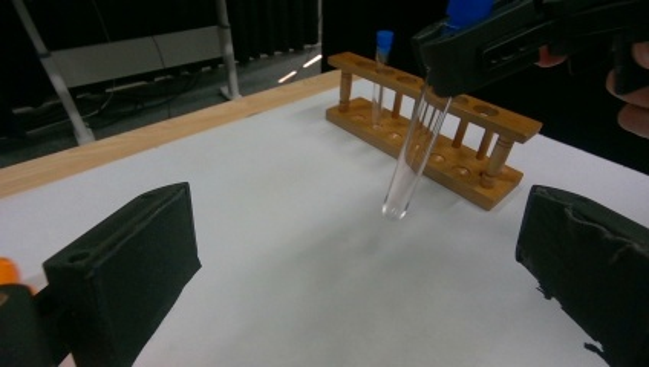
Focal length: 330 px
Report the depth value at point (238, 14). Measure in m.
2.12

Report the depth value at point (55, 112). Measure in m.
1.74

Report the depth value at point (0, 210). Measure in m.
0.30

